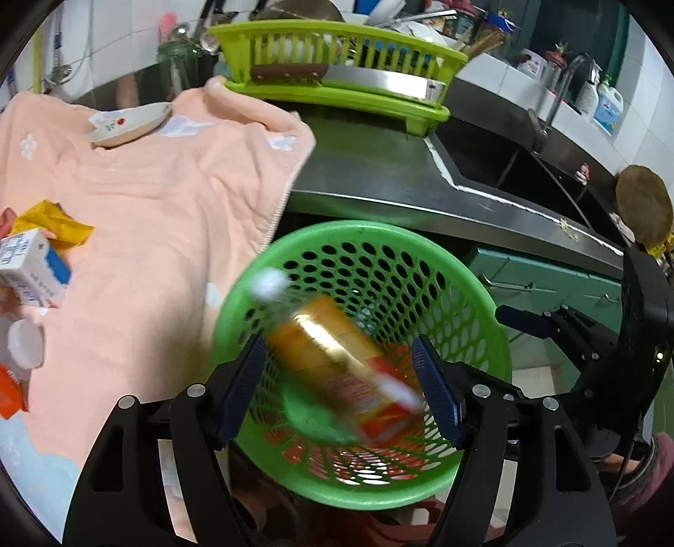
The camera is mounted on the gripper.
Question: Need the farther of the point at (x=296, y=170) and the point at (x=523, y=100) from the camera.
Answer: The point at (x=523, y=100)

Question: hey which is further back, the point at (x=481, y=395) or the point at (x=390, y=212)
Answer: The point at (x=390, y=212)

Question: What is the direct line distance between the point at (x=368, y=69) and the point at (x=174, y=148)?
Answer: Approx. 29.9 centimetres

Question: Need to know the nearer one: the point at (x=174, y=148) or the point at (x=135, y=171).
Answer: The point at (x=135, y=171)

